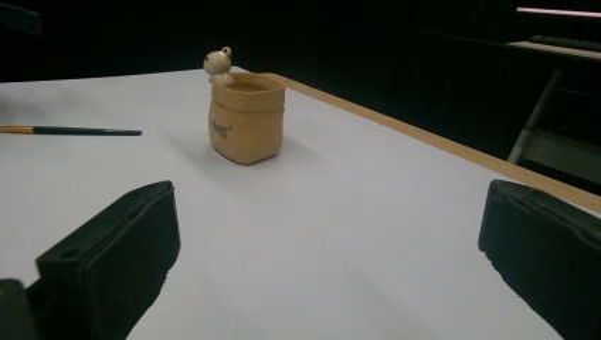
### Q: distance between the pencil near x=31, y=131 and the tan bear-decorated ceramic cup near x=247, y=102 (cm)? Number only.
25.0

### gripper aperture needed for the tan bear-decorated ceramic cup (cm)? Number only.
7.6

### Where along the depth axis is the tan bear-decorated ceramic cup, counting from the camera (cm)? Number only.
28.6

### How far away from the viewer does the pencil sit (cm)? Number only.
33.5

